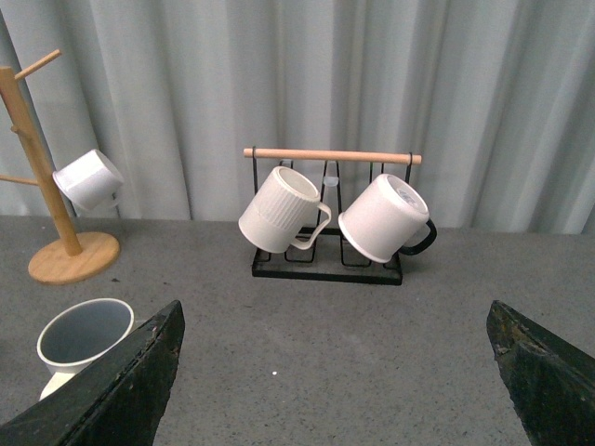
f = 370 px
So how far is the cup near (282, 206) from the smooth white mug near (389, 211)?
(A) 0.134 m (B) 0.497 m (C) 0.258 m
(A) 0.134 m
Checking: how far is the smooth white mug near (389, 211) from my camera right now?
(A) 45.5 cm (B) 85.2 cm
(A) 45.5 cm
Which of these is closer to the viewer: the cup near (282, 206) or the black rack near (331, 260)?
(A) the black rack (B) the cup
(B) the cup
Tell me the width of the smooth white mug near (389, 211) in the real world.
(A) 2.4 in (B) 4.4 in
(B) 4.4 in
